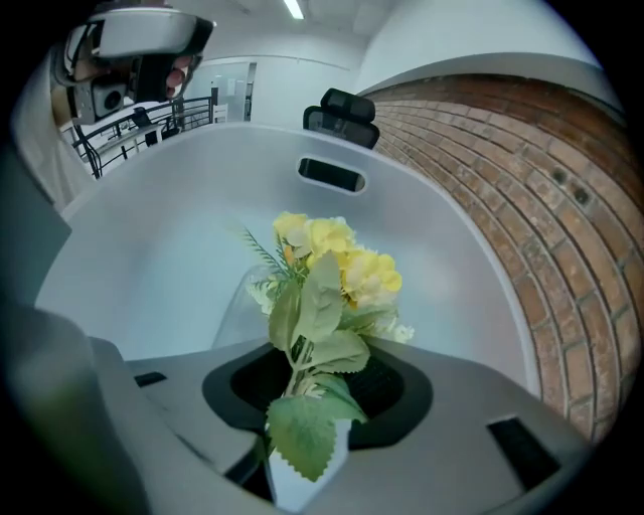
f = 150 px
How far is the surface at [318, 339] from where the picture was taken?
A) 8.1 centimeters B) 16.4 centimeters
A
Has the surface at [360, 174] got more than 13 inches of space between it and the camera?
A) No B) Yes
A
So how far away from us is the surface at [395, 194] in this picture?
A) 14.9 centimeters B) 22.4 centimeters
A
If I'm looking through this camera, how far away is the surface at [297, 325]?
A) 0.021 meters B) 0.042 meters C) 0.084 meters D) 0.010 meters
C
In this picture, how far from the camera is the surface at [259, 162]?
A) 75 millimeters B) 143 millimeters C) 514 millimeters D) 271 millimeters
B
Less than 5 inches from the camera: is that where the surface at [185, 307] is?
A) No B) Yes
A
